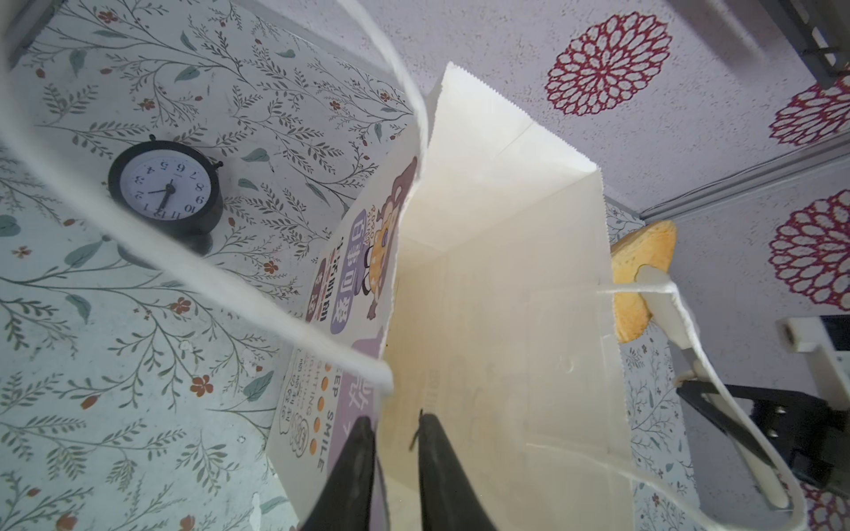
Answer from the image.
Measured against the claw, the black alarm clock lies left.
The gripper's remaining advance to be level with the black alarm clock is 23.4 centimetres.
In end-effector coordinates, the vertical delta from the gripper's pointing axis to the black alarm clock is 2.7 centimetres up.
